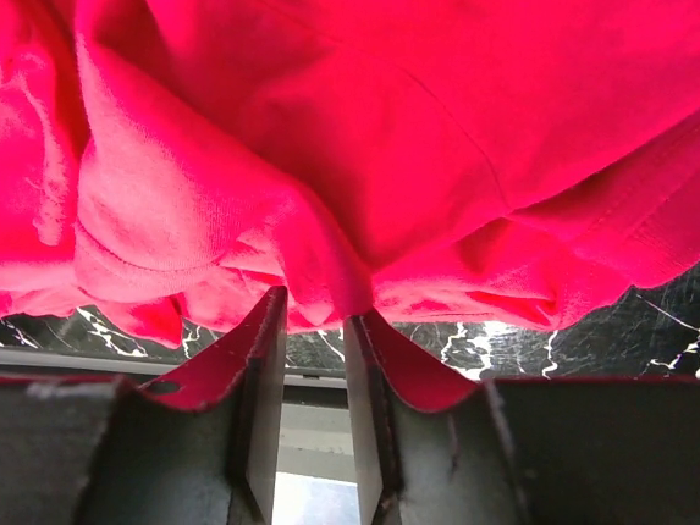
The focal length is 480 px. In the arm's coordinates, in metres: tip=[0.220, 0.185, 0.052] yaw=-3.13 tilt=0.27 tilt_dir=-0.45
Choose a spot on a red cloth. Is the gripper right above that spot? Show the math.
Red cloth: pixel (424, 128)
Where the gripper would land: (313, 299)
Offset right in the picture ≈ 0.025 m
Offset up in the picture ≈ 0.053 m
Picture right, in the arm's axes = (cos(yaw), sin(yaw)) = (cos(-3.13), sin(-3.13)) = (-1.000, -0.012)
Picture up, in the arm's axes = (-sin(yaw), cos(yaw)) = (0.012, -1.000)
Move = offset right · picture right + offset up · picture up = 0.025 · (-1.000, -0.012) + 0.053 · (0.012, -1.000) = (-0.024, -0.053) m
Target = tip + move = (0.220, 0.185) + (-0.024, -0.053) = (0.196, 0.132) m
Length of the move = √((-0.024)² + (-0.053)²) = 0.058 m
Lined up (within 0.02 m)? 0.058 ≥ 0.02, so no
